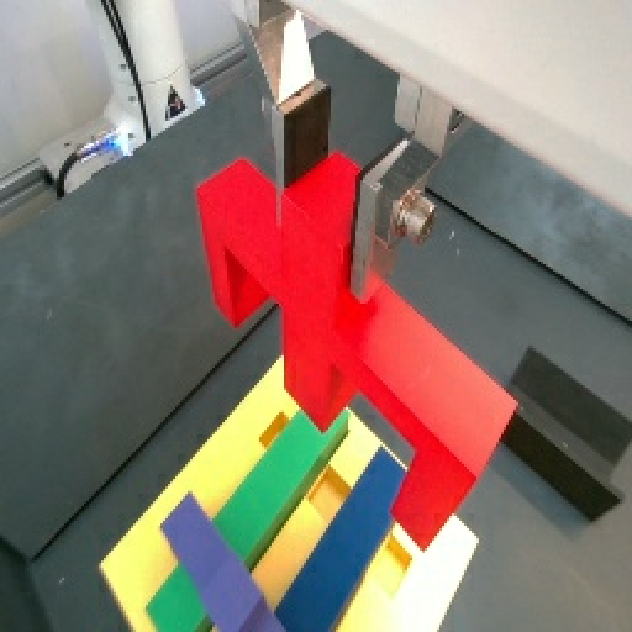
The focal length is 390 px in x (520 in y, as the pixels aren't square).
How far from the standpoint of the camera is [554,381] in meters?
0.435

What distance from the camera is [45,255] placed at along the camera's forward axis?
1.245ft

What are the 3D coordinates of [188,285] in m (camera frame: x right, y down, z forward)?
(-0.142, -0.030, 0.457)

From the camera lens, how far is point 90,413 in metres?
0.396

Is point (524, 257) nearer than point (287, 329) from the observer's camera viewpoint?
No

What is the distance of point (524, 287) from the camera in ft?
1.779

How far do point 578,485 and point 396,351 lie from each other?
34.1cm

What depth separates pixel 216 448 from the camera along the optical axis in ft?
1.220

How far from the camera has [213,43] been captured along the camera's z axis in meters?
0.922

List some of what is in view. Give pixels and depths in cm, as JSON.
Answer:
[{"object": "yellow board", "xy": [206, 477], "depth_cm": 35.8}]

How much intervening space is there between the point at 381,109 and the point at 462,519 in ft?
1.571

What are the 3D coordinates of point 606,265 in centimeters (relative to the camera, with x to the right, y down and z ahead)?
(40.1, -5.4, 51.6)

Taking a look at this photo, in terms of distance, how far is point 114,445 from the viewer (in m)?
0.409

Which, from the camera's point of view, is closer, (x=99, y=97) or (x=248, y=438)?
(x=248, y=438)

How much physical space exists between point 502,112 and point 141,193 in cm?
43.4

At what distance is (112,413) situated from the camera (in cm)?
40.9

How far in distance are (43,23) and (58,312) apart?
452 millimetres

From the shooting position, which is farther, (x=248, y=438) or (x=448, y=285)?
(x=448, y=285)
